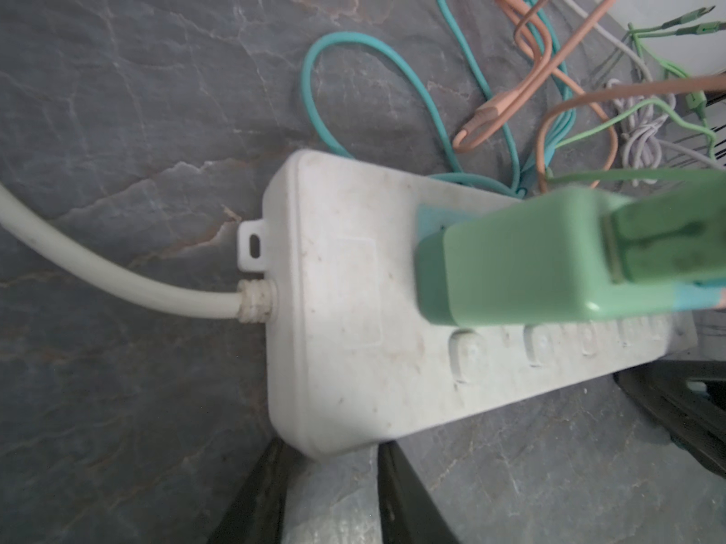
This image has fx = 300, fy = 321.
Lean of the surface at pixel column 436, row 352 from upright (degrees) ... 88
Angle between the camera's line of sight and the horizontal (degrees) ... 55
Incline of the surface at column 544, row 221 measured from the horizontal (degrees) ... 86
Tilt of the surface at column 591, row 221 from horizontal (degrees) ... 22
